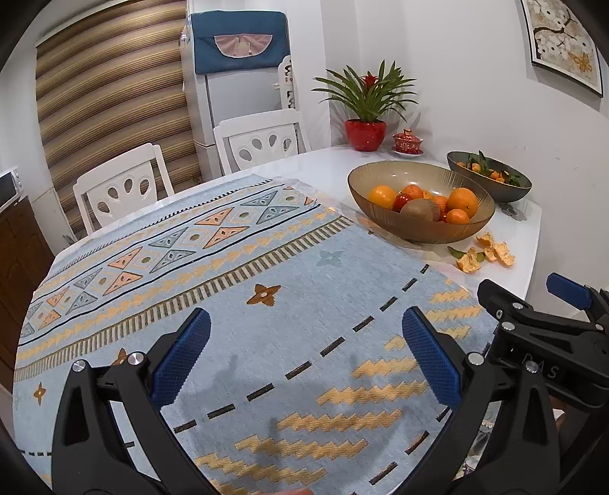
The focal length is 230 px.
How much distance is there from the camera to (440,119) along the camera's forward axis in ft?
2.077

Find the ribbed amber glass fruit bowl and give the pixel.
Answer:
(420, 225)

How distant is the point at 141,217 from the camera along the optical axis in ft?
1.645

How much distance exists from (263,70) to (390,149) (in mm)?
846

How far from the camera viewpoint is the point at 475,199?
330mm

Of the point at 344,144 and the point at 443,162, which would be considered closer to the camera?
the point at 443,162

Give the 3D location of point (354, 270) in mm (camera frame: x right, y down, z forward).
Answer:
(63, 34, 292)

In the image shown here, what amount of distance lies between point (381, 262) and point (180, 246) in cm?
32.3

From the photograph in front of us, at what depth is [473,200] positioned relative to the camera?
32.9 cm

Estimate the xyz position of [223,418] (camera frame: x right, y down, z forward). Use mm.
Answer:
(-70, 151, 153)

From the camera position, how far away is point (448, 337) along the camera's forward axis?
0.252 feet

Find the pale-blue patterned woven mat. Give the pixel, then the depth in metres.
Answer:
(236, 289), 0.283 metres

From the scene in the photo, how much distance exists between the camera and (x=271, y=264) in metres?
0.317

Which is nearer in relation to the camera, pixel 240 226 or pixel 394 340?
pixel 394 340

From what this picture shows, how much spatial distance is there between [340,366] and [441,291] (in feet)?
0.497

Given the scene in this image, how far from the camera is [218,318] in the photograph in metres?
0.247

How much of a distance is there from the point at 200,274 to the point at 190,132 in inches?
67.21

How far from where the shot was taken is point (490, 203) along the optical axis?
30.5cm
